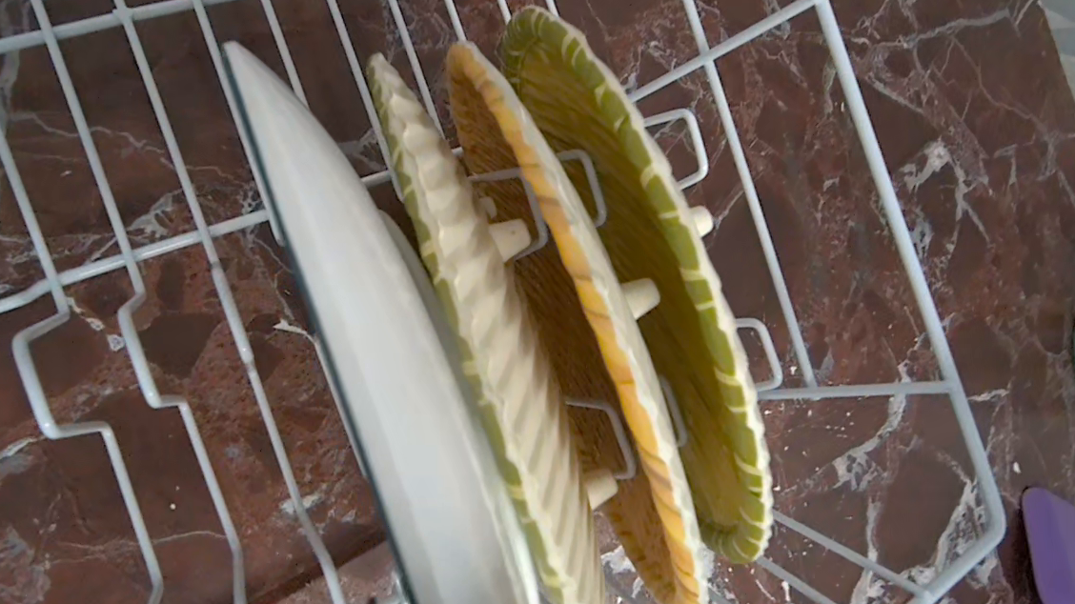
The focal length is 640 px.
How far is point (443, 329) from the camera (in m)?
0.11
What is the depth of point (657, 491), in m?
0.14
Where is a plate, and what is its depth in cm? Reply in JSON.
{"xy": [578, 104], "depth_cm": 16.3}
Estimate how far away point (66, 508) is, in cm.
23.2
